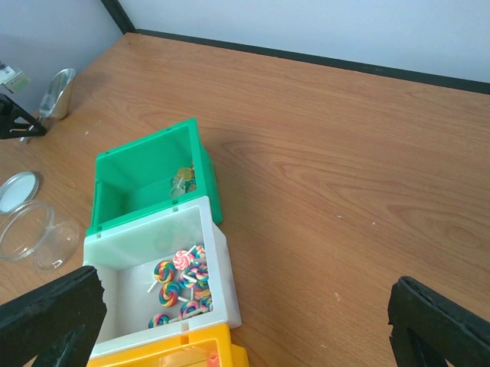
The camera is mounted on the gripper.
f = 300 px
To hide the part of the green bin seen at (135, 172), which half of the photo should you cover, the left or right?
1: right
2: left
2
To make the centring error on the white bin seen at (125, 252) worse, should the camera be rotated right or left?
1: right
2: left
1
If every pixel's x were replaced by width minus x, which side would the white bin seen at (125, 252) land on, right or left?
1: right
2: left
1
